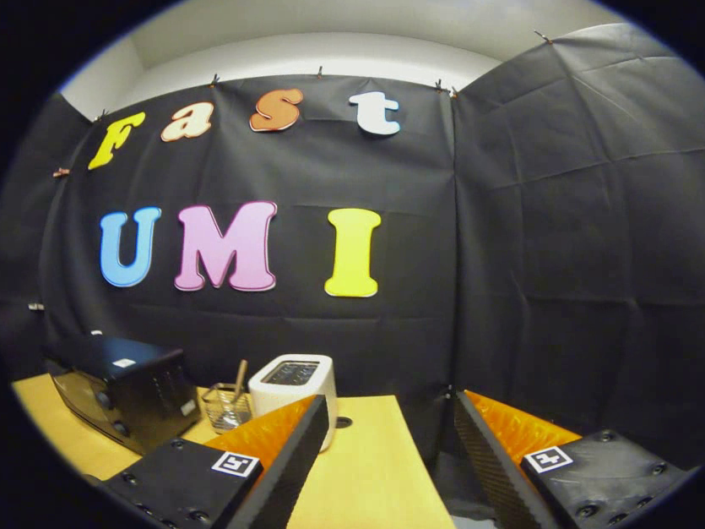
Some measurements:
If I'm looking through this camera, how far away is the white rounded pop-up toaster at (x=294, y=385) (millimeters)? 401 mm
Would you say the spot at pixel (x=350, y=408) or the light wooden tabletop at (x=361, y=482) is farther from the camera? the spot at pixel (x=350, y=408)
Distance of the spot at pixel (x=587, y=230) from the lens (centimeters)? 50.3 cm
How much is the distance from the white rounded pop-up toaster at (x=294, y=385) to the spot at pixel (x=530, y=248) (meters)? 0.717 m
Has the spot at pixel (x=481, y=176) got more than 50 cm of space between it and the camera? yes
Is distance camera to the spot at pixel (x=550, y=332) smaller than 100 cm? yes
